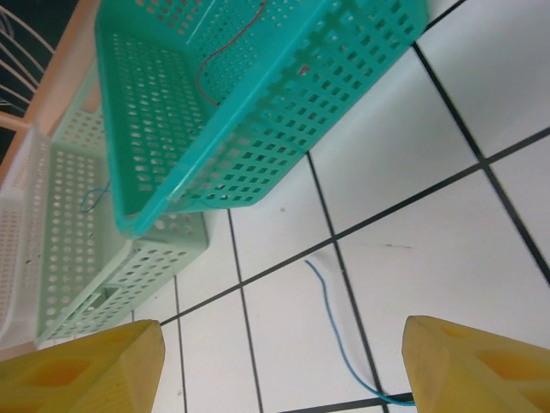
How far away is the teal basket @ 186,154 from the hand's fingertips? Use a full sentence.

The Euclidean distance from the gripper fingertips to the teal basket @ 186,154 is 12.3cm.

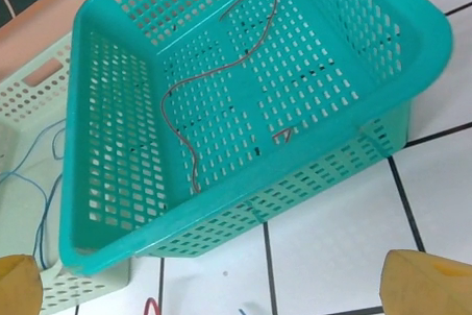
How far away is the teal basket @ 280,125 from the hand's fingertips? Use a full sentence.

The Euclidean distance from the gripper fingertips to the teal basket is 27.1cm.

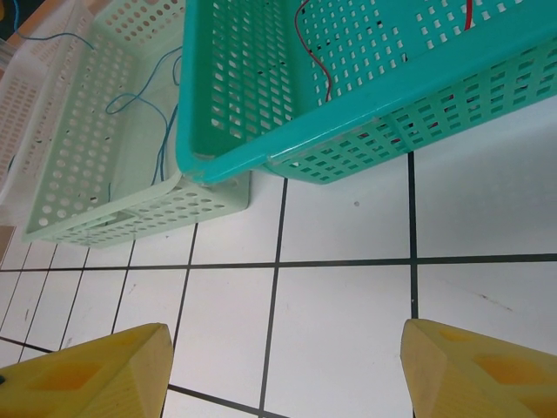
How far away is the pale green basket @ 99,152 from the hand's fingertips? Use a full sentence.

The Euclidean distance from the gripper fingertips to the pale green basket @ 99,152 is 44.3cm.

